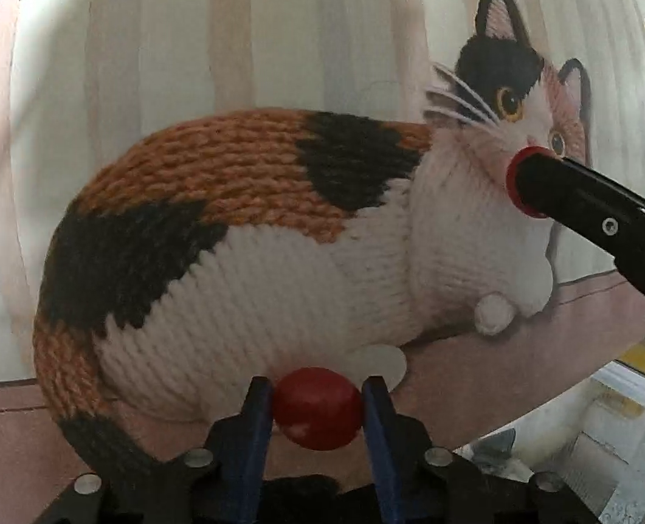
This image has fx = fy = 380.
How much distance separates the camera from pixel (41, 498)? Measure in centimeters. 10.0
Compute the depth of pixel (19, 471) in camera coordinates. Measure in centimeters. 9.5
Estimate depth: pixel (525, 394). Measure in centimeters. 18.2
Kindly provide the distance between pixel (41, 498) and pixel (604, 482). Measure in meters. 1.716
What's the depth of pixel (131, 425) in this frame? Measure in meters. 0.110
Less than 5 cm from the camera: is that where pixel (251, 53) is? no
